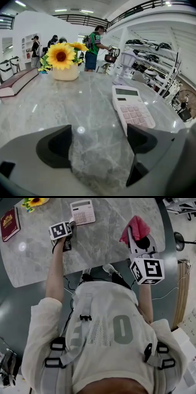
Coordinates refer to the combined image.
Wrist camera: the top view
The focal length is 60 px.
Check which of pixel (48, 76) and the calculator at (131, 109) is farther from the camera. pixel (48, 76)
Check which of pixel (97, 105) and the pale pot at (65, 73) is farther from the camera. pale pot at (65, 73)
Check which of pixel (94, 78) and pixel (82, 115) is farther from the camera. pixel (94, 78)
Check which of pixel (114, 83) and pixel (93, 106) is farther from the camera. pixel (114, 83)
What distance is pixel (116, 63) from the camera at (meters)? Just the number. 2.112
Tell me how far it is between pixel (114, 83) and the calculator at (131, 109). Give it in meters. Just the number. 0.189
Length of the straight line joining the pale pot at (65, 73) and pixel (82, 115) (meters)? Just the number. 0.190
